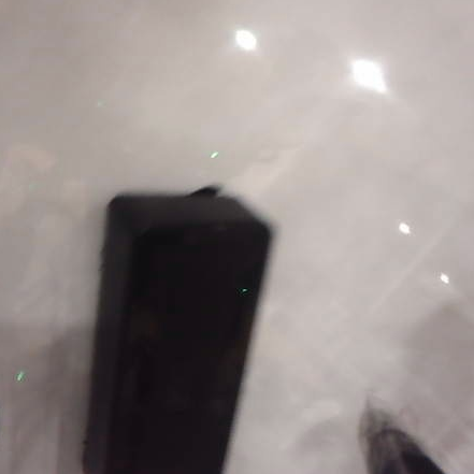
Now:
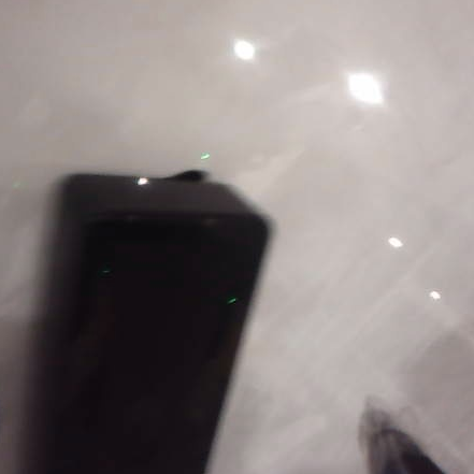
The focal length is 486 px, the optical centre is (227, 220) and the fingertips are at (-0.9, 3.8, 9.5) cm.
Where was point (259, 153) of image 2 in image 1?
[266, 147]
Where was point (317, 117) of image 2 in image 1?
[320, 115]
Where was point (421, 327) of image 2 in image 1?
[430, 309]
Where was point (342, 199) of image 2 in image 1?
[350, 188]
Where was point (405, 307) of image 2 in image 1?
[414, 292]
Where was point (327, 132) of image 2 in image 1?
[330, 128]
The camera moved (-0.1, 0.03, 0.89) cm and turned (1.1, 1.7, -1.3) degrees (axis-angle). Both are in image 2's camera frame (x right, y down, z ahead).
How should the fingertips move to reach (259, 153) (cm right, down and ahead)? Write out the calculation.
In image 1: (266, 147)
Lens distortion: small
Corrected for the turn = (266, 147) rotated by (-1.1, -1.7, 1.3) degrees = (253, 157)
Shift in x = 253 − 259 = -6 px, too small to triangulate
Estimated depth ≈ 14.6 cm
Right of the camera = (x − centre x) × depth / focal length = (259 − 227) × 14.6 / 486 = 1.0 cm
Down from the camera = (y − centre y) × depth / focal length = (153 − 220) × 14.6 / 486 = -2.0 cm
Offset = (right, down, depth) − fingertips = (1.0, -2.0, 14.6) − (-0.9, 3.8, 9.5) = (1.9, -5.8, 5.1) cm
If I closed now, would that point be between the fingertips? no
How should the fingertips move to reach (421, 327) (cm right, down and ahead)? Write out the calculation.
In image 1: (430, 309)
Lens distortion: small
Corrected for the turn = (430, 309) rotated by (-1.1, -1.7, 1.3) degrees = (412, 322)
Shift in x = 412 − 421 = -9 px, too small to triangulate
Estimated depth ≈ 21.4 cm
Right of the camera = (x − centre x) × depth / focal length = (421 − 227) × 21.4 / 486 = 8.5 cm
Down from the camera = (y − centre y) × depth / focal length = (327 − 220) × 21.4 / 486 = 4.7 cm
Offset = (right, down, depth) − fingertips = (8.5, 4.7, 21.4) − (-0.9, 3.8, 9.5) = (9.4, 0.9, 11.9) cm
If I closed now, would that point be between the fingertips? no
